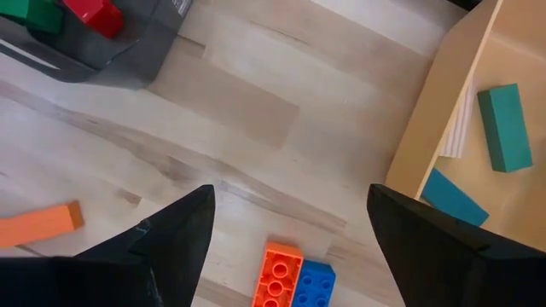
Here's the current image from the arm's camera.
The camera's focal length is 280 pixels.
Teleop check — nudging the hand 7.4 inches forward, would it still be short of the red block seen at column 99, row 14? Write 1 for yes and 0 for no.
0

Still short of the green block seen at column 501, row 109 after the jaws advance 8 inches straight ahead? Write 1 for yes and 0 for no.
0

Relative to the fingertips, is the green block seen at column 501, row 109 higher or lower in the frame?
The green block seen at column 501, row 109 is higher in the frame.

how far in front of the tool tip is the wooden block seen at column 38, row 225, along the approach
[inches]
Roughly 4.0 inches ahead of the tips.

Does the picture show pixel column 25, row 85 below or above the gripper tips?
In the picture, pixel column 25, row 85 is above the gripper tips.

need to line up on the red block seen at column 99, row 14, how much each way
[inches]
Needs 5.6 inches to the left and 3.2 inches up to point at the red block seen at column 99, row 14.

